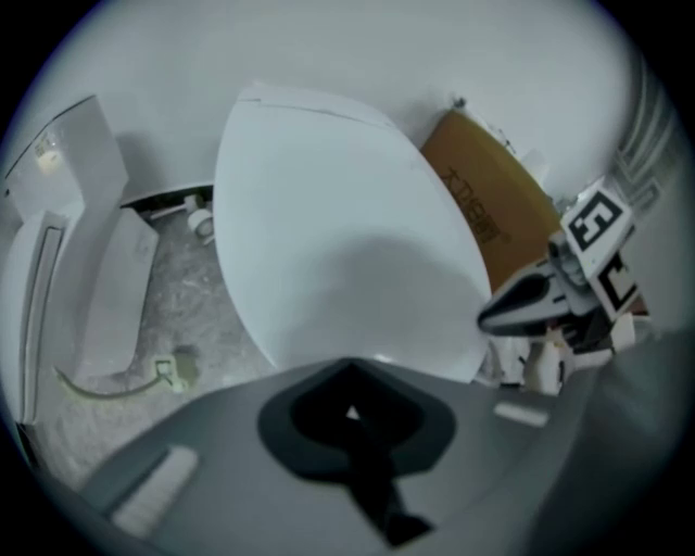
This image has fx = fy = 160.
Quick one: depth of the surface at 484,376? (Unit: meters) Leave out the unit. 0.692
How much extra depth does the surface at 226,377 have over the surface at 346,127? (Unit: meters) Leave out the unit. 0.161
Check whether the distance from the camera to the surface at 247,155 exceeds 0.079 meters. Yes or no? yes
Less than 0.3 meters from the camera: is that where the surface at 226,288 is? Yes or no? no
